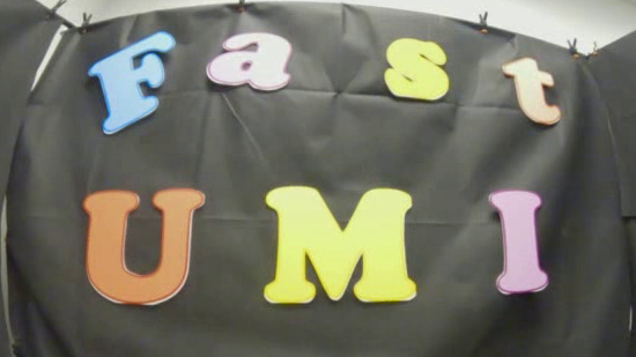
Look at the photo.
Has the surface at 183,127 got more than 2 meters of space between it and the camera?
no

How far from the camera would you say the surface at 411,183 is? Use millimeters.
913 millimeters

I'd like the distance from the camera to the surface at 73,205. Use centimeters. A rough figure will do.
79 centimeters

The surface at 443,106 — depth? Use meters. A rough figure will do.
1.01 meters

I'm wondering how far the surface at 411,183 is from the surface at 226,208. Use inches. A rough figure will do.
18 inches

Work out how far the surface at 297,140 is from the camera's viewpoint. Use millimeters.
926 millimeters

